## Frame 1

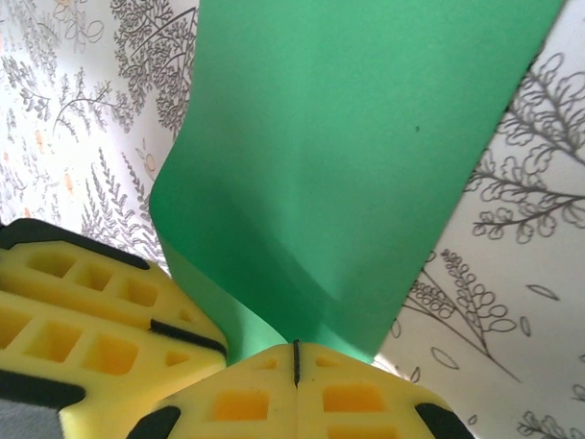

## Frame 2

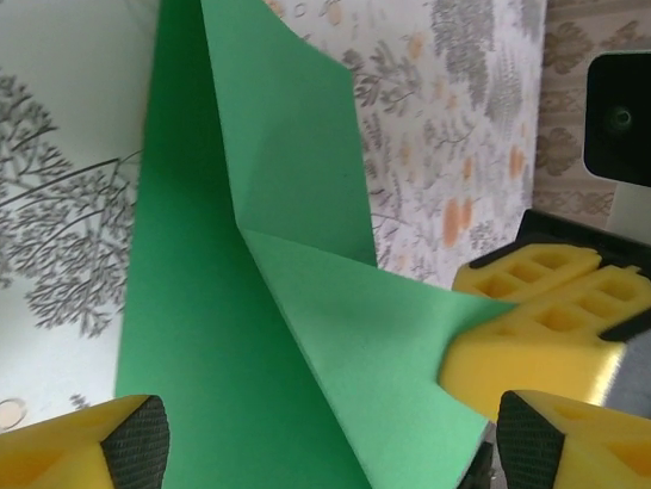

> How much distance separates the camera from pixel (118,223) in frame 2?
Looks like 0.127 m.
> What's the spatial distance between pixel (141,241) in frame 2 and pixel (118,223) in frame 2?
Estimated: 0.008 m.
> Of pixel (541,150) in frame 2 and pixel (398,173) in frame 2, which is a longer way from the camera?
Pixel (541,150) in frame 2 is further.
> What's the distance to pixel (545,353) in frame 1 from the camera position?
The depth is 0.069 m.
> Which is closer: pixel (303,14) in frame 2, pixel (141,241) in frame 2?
Pixel (141,241) in frame 2.
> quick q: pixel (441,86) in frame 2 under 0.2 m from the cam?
no
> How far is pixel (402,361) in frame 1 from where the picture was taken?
0.092 m, roughly.
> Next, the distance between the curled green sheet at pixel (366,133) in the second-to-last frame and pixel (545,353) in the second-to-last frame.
About 0.056 m apart.
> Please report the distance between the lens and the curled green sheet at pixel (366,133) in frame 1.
Looks like 0.084 m.
